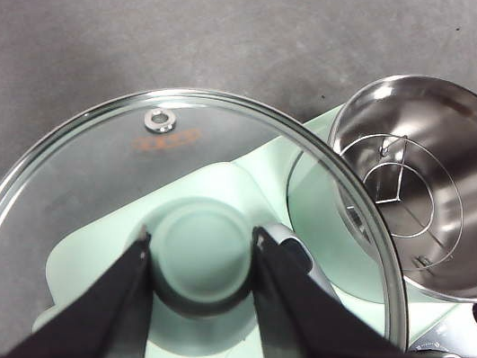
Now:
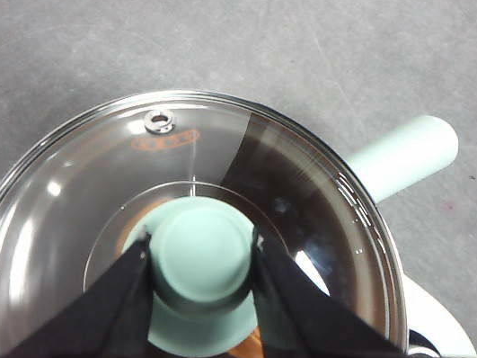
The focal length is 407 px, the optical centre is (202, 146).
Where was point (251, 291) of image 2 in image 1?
moved
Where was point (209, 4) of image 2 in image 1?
[403, 24]
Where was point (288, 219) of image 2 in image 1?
moved
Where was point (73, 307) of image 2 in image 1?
on the gripper
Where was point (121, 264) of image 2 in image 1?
on the gripper
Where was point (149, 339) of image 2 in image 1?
moved
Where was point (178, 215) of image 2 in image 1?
moved
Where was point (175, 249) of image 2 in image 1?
moved
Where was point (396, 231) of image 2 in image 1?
out of view
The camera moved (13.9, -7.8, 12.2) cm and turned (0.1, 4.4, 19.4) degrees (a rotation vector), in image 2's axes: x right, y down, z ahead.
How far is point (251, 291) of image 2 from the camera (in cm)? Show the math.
Same point in image 1: it moved, so can't triangulate
Estimated depth: about 11.4 cm
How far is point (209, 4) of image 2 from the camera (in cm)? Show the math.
Same point in image 1: (403, 24)
Lens distortion: small
Without the rotation = (403, 24) rotated by (-0.1, -4.4, -19.4) degrees = (316, -25)
Disparity in x = 316 - 209 = 107 px
Pixels from centre = 316 - 202 = 114 px
Depth = (focal length * move right - pixels from centre * move ahead) / disparity = (407 * 13.9 - 114 * 12.2) / 107 = (5657.3 - 1390.8) / 107 = 4266.5 / 107 = 39.9 cm
